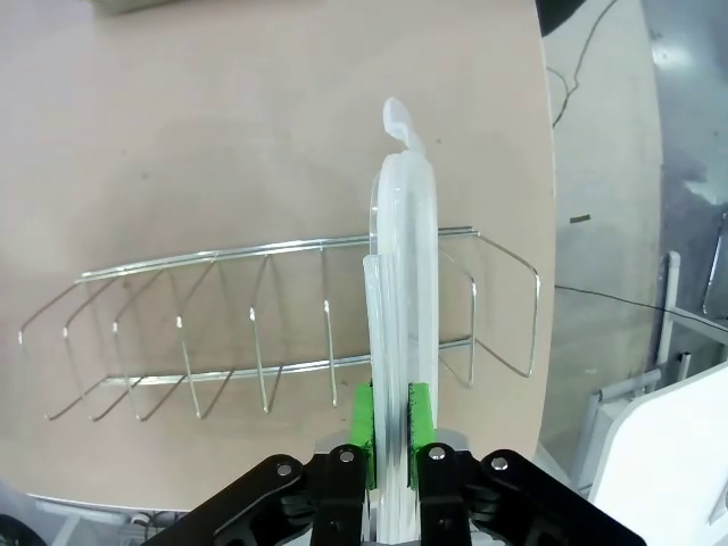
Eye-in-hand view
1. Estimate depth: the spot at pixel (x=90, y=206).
10.0 in
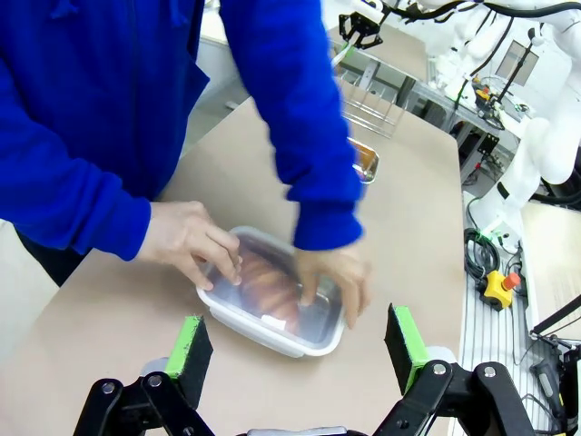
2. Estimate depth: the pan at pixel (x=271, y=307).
16.6 in
